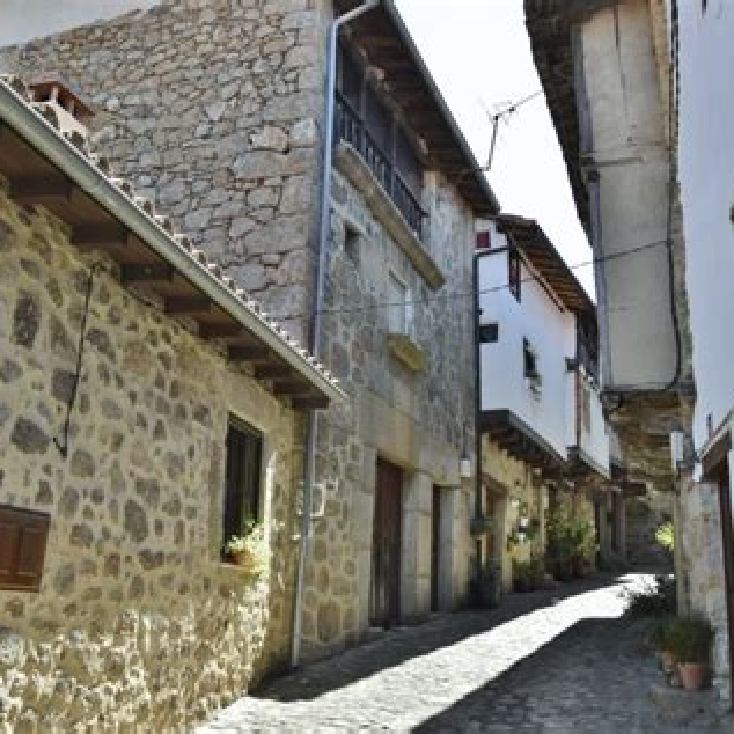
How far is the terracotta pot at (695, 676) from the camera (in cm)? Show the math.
Edge pixels: (676, 672), (710, 672)
Real size ≈ 25.2 cm
Size in the image = 710 − 676 = 34 px
Focal length ≈ 890 px
Depth = focal length × real size ÷ size in the image = 890 × 25.2 ÷ 34 = 659.6 cm
